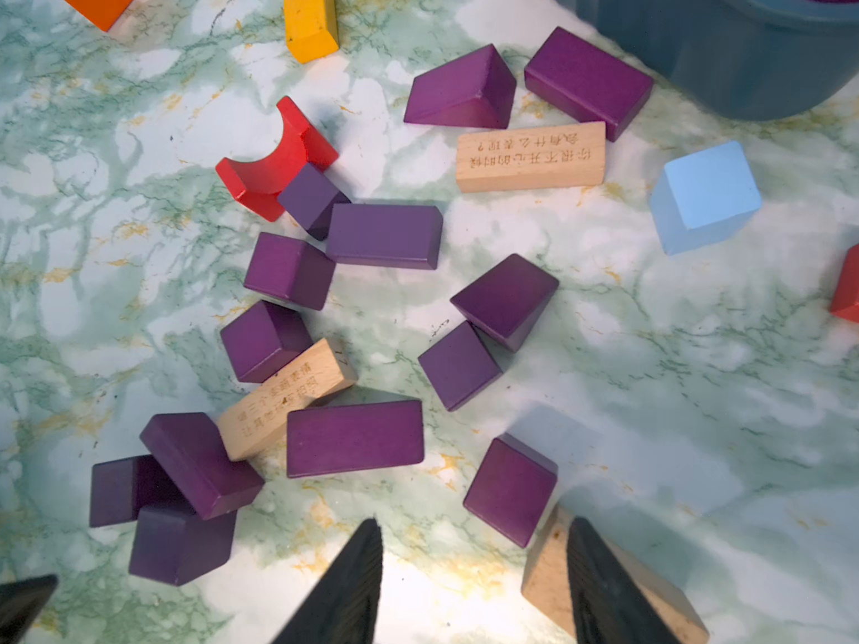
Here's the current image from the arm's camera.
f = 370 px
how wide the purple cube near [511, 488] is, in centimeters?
The purple cube near [511, 488] measures 2.9 centimeters across.
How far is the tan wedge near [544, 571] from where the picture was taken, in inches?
Along the camera's viewing axis, the tan wedge near [544, 571] is 5.6 inches out.
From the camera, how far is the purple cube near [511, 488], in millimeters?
Measured from the camera, the purple cube near [511, 488] is 150 millimeters away.
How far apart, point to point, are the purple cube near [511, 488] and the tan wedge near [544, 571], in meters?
The purple cube near [511, 488] and the tan wedge near [544, 571] are 0.030 meters apart.
